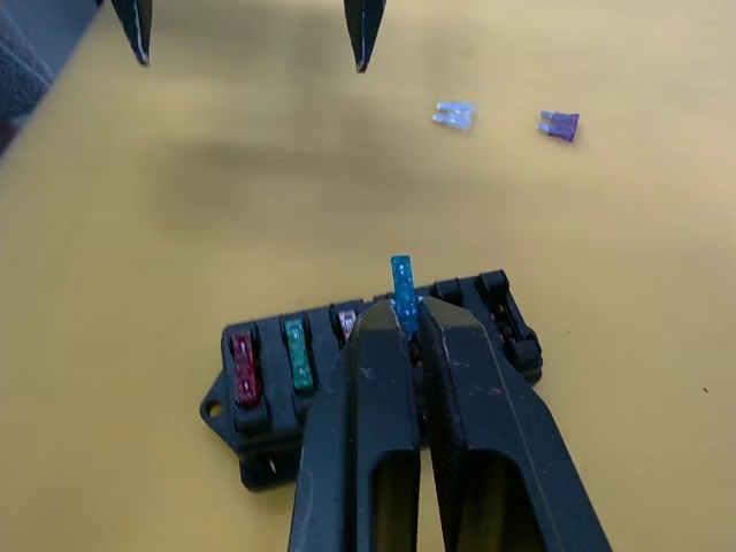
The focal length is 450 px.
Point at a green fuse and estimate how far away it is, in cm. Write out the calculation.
Position in the image: (294, 330)
Endpoints: (292, 319), (304, 391)
Size in pixels = sqrt((304 - 292)**2 + (391 - 319)**2) = 73 px
Actual size ~ 2.2 cm
Depth = focal length * actual size / size in pixels = 450 * 2.2 / 73 = 13.6 cm
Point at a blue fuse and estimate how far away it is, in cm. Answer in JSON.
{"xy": [405, 296], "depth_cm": 10.3}
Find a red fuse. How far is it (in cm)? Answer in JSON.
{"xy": [248, 391], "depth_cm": 12.2}
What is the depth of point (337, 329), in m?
0.14
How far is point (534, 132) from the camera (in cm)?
21.9
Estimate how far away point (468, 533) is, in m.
0.07
